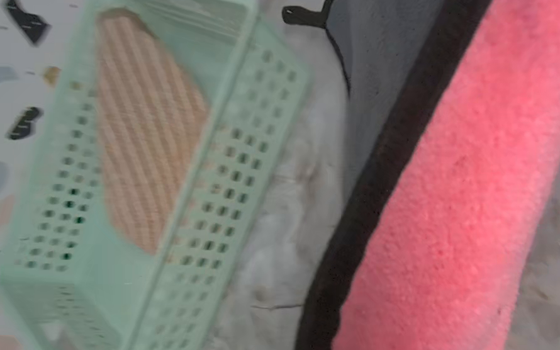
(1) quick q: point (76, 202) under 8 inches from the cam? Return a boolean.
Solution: false
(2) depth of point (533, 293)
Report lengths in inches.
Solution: approximately 8.9 inches
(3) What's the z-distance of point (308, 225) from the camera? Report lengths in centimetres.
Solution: approximately 35.4 centimetres
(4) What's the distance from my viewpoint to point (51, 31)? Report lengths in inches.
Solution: approximately 21.7 inches
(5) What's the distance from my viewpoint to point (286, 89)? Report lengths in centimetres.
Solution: approximately 35.3 centimetres
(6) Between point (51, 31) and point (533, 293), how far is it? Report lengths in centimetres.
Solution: approximately 54.7 centimetres
